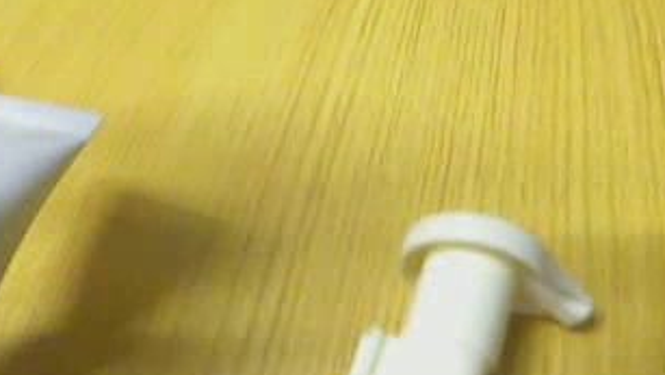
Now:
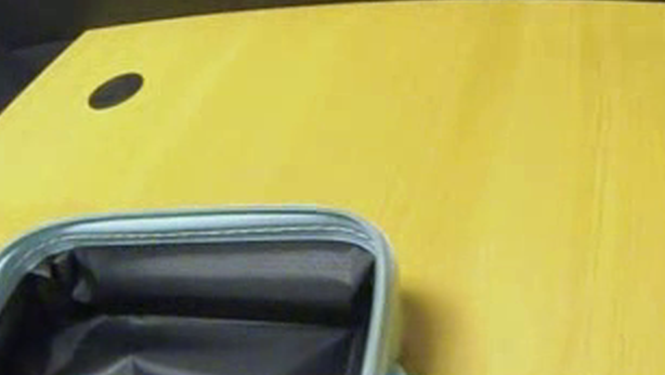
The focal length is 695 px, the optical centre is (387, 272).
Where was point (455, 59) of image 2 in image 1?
out of view
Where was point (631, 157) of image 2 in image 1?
out of view
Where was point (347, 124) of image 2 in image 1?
out of view
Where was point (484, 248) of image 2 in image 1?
out of view
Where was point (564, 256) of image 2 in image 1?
out of view
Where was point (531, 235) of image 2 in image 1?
out of view
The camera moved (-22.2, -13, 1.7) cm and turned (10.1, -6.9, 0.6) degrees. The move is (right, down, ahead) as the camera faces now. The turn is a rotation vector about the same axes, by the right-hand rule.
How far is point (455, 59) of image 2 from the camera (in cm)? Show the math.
Same point in image 1: out of view, so can't triangulate
Depth: about 53.2 cm
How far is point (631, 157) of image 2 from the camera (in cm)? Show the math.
Same point in image 1: out of view, so can't triangulate
Depth: about 41.9 cm
